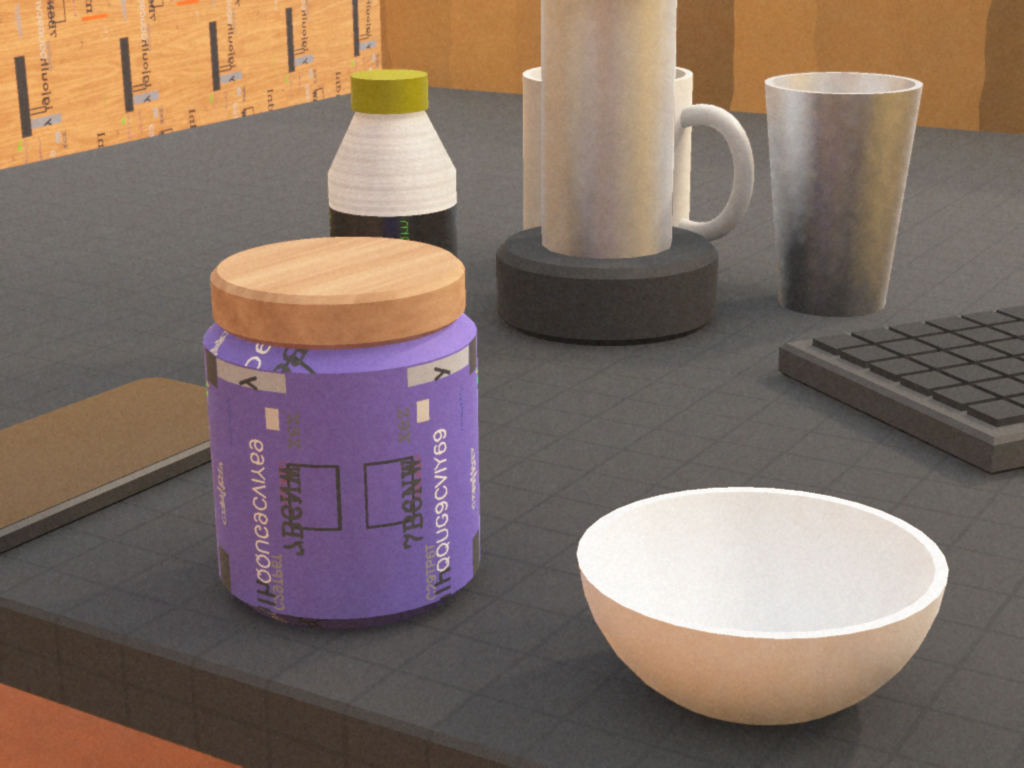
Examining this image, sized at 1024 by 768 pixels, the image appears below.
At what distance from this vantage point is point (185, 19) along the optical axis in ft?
13.870

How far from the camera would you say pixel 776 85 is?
0.778 meters

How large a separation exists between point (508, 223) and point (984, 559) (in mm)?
495

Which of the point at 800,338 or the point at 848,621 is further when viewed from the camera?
the point at 800,338

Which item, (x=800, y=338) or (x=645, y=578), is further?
(x=800, y=338)

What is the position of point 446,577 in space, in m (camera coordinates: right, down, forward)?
(-0.019, 0.055, 0.477)

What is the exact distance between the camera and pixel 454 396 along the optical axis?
464 millimetres

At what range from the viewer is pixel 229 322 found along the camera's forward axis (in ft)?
1.494

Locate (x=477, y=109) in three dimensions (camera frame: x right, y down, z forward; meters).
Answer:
(-0.028, -0.223, 1.363)

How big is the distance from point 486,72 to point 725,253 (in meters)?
0.614

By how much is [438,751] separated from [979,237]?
598 millimetres

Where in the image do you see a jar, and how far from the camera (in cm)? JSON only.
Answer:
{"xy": [343, 429], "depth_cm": 44.8}

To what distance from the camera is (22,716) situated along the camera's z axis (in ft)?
5.522

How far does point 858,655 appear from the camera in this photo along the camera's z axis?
390 millimetres

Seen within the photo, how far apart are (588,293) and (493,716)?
1.058 feet

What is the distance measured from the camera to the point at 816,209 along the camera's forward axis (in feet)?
2.474

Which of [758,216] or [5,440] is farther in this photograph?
[758,216]

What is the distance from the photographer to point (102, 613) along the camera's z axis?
48.4 cm
